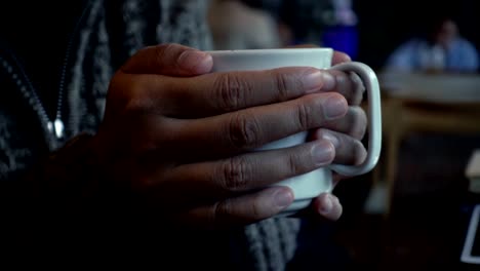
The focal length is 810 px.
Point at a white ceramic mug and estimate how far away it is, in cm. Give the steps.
Position in the image: (315, 61)
Edge pixels: (270, 50), (352, 173)
Apparent size = √((352 − 270)² + (173 − 50)²) = 148 px
Real size ≈ 8.0 cm
Distance from the camera = focal length × real size ÷ apparent size = 810 × 8.0 ÷ 148 = 43.8 cm
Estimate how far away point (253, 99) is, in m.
0.42
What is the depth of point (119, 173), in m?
0.46
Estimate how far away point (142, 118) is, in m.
0.43
